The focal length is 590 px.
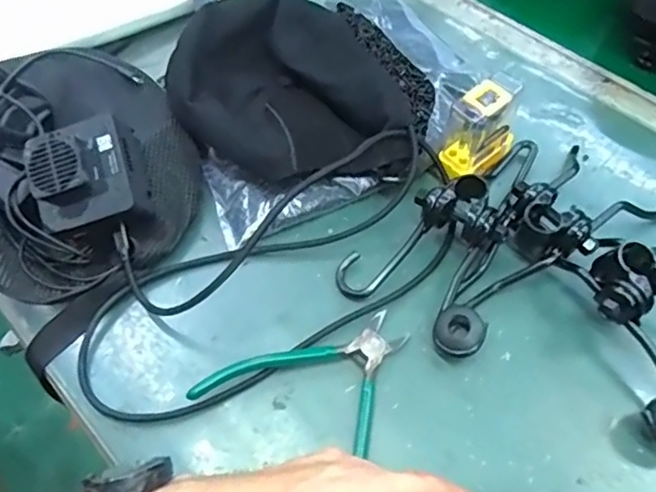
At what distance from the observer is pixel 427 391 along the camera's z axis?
1.365 ft

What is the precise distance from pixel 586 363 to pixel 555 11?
45.1 cm

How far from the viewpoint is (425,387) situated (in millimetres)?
418

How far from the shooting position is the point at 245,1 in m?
0.531

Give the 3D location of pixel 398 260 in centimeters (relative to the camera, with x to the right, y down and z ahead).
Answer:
(5.4, 1.1, 45.8)

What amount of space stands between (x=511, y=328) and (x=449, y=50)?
273 mm

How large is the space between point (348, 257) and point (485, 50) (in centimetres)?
27.3

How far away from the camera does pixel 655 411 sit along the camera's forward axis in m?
0.370

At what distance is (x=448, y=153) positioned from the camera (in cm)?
49.0

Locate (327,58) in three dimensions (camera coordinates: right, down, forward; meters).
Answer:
(-0.001, -0.153, 0.480)

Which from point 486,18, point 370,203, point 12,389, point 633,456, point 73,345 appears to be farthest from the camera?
point 12,389

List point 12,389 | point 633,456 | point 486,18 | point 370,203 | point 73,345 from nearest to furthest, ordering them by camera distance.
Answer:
point 633,456 → point 73,345 → point 370,203 → point 486,18 → point 12,389

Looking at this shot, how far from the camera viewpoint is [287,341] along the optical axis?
44.0 centimetres

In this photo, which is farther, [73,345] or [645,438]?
[73,345]

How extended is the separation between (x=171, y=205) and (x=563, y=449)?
1.108 feet

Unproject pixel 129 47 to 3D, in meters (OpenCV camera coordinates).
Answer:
(-0.207, -0.208, 0.613)

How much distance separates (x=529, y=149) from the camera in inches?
19.92

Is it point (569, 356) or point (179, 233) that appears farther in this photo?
point (179, 233)

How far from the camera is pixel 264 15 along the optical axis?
1.773ft

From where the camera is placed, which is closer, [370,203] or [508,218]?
[508,218]

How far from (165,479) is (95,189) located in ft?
0.730

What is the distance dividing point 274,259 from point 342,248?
5.5 centimetres

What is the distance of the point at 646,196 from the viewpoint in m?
0.490
